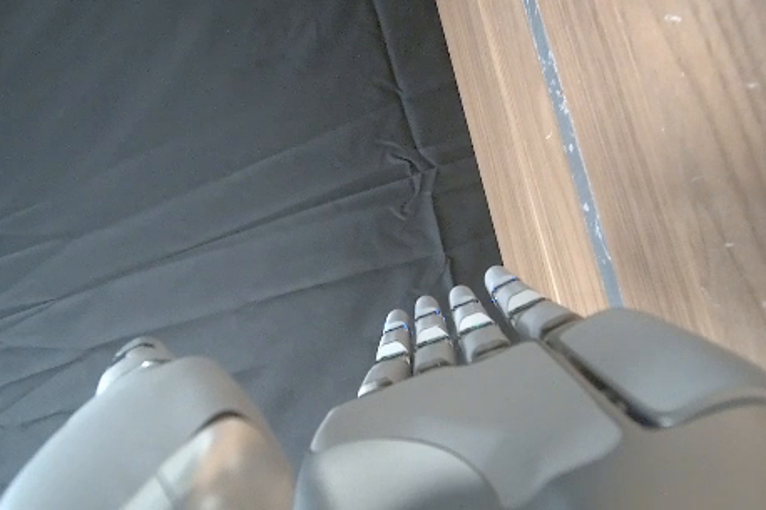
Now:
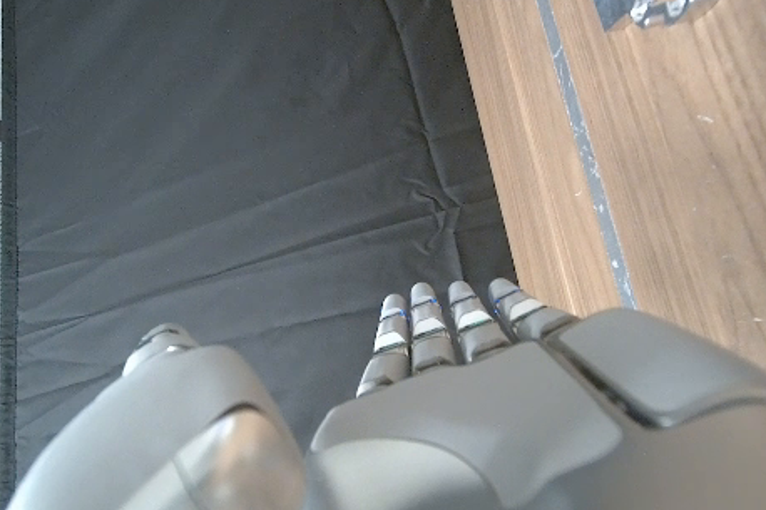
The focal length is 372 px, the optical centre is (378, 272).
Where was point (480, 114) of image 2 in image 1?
[455, 68]
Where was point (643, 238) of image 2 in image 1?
[612, 173]
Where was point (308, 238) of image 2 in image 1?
[280, 208]
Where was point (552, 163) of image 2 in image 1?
[523, 106]
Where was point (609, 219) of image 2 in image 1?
[579, 159]
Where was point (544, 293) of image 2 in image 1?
[521, 249]
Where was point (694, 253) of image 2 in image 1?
[664, 180]
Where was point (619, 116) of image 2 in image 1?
[585, 37]
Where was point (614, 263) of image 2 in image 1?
[585, 206]
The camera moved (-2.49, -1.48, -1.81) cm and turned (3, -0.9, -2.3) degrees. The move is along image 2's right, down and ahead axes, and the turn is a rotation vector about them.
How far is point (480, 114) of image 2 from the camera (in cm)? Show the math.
In image 1: (455, 68)
Lens distortion: small, but non-square pixels can throw off triangulation
Depth ≈ 53.5 cm
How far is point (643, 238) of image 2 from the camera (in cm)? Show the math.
In image 1: (612, 173)
Lens distortion: small, but non-square pixels can throw off triangulation
Depth ≈ 22.0 cm
